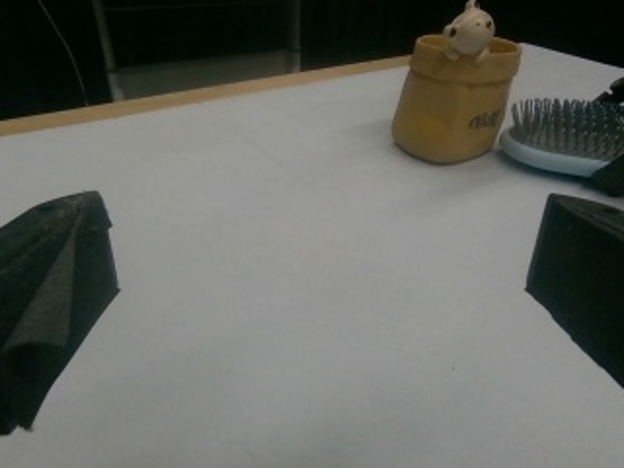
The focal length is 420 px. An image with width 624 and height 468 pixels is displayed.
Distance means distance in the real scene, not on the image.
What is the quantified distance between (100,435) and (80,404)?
0.016 meters

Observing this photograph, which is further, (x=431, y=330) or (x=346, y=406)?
(x=431, y=330)

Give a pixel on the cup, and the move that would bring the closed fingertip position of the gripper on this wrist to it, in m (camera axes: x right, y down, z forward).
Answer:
(457, 96), offset (0.096, -0.089, 0.181)

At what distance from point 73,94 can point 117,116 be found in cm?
132.6

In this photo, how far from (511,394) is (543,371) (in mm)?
20

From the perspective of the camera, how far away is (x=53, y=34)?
53.07 inches

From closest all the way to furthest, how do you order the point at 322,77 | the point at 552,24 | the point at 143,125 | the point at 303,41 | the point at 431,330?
the point at 431,330, the point at 143,125, the point at 322,77, the point at 552,24, the point at 303,41

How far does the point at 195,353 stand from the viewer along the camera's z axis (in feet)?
0.564

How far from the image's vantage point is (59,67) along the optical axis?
1.400 metres

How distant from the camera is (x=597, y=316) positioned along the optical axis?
81 millimetres

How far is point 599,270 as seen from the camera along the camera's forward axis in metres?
0.080

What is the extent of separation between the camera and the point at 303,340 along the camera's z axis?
0.181 meters

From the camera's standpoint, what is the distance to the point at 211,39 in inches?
65.54

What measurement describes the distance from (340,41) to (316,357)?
7.330 ft

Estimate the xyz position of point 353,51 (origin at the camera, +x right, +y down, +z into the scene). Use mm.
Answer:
(218, -957, 2224)

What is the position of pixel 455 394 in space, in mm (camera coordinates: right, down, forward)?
(55, 61, 162)

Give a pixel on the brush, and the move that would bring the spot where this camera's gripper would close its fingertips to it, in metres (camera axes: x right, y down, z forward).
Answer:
[570,137], offset (0.183, -0.065, 0.198)

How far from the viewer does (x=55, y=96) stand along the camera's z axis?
1437 mm

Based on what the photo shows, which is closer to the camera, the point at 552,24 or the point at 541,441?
the point at 541,441
